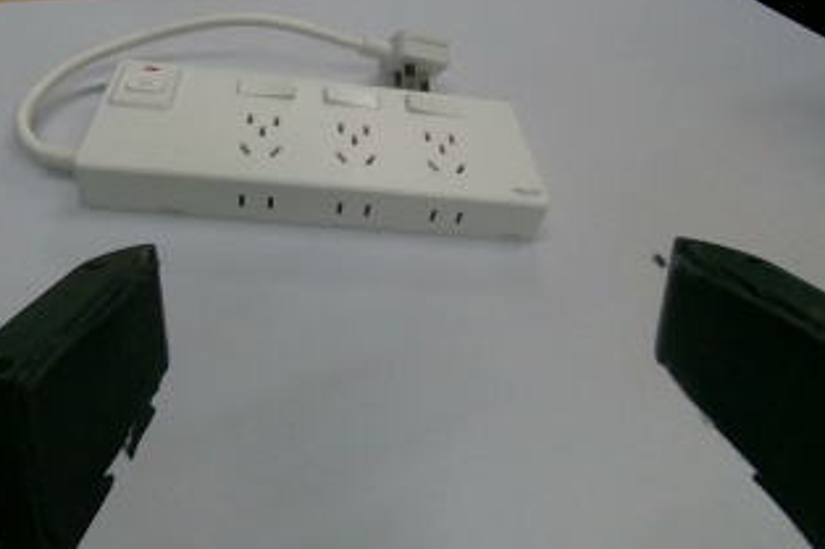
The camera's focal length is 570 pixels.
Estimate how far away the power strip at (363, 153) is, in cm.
26.9
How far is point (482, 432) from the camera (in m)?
0.21
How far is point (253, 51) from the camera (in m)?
0.37
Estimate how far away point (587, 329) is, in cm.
24.7
